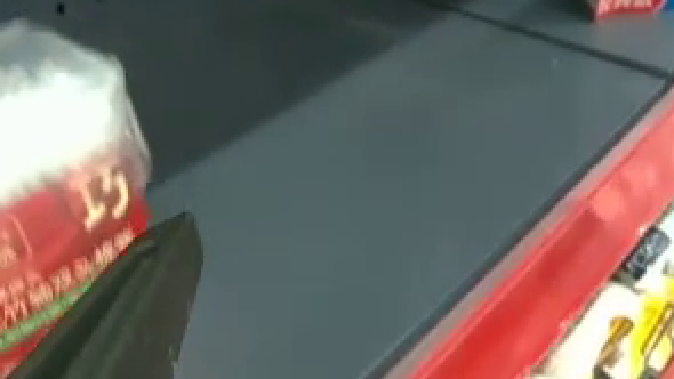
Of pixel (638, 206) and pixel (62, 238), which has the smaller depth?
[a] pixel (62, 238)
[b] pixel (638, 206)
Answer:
[a]
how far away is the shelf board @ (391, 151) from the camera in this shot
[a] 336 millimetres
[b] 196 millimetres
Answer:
[a]
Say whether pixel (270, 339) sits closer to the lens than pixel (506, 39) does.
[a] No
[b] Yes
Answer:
[b]
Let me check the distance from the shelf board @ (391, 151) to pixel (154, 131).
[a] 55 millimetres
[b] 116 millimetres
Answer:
[b]
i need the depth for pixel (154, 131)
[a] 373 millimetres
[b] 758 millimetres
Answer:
[a]
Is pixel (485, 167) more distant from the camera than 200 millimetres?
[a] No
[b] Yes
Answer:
[b]
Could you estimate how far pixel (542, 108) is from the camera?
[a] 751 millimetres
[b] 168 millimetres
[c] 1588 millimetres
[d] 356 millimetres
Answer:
[d]
